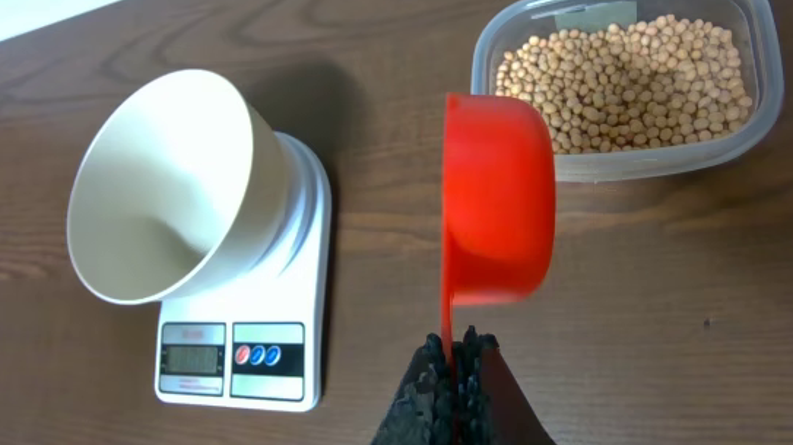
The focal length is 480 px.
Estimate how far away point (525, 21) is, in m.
0.296
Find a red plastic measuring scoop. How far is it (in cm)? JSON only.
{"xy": [497, 237], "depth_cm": 9.3}
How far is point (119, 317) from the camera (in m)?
0.438
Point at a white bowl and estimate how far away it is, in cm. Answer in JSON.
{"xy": [178, 197], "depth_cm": 39.0}
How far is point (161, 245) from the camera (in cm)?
37.5
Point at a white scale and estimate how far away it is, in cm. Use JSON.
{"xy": [237, 359], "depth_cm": 35.7}
